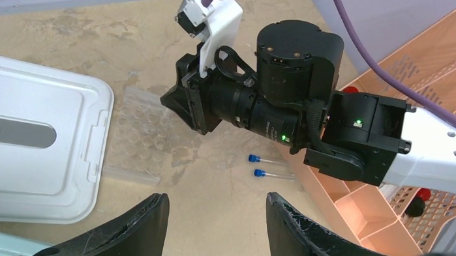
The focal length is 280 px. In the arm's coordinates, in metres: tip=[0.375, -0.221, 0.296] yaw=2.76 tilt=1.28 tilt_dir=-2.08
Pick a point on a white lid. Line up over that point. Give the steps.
White lid: at (32, 109)
Where the gripper would land: (144, 246)
Error right in the picture: about -0.168 m
Error up in the picture: about 0.162 m
Picture right, in the arm's axes = (cos(yaw), sin(yaw)) = (cos(2.76), sin(2.76)) = (-0.928, 0.372)
Picture up, in the arm's axes = (-sin(yaw), cos(yaw)) = (-0.372, -0.928)
Move = error right * picture right + error up * picture up = -0.168 * (-0.928, 0.372) + 0.162 * (-0.372, -0.928) = (0.096, -0.213) m
New position = tip + move = (0.375, -0.221) + (0.096, -0.213) = (0.471, -0.434) m
Length of the move = sqrt(0.096^2 + (-0.213)^2) = 0.234 m
Lined up before the move (within 0.02 m)? 0.234 >= 0.02, so no
